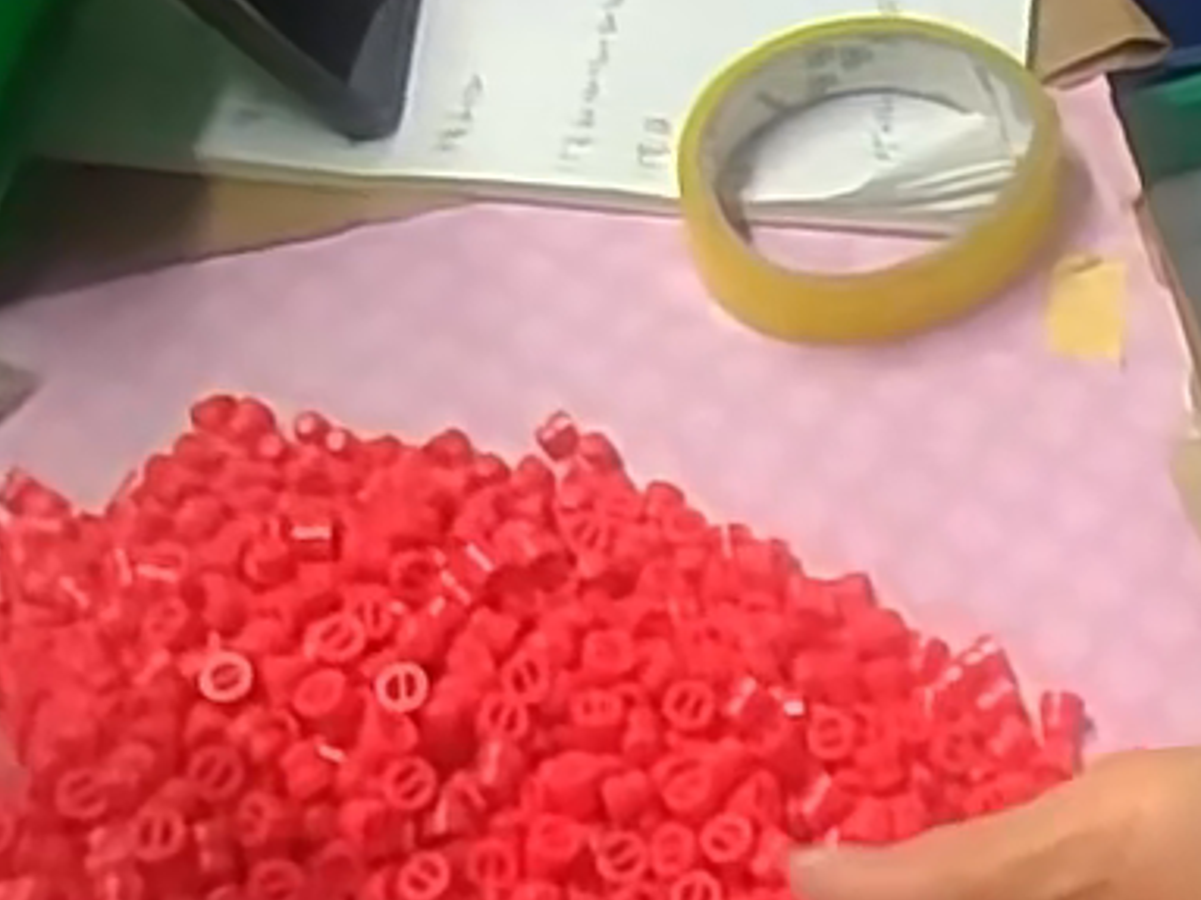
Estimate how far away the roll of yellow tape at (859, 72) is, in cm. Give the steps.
Opposite edges: (677, 180), (1071, 180)
True size ≈ 9.6 cm
Size in pixels = 1071 − 677 = 394 px
Focal length ≈ 1840 px
Depth = focal length × true size / size in pixels = 1840 × 9.6 / 394 = 44.8 cm
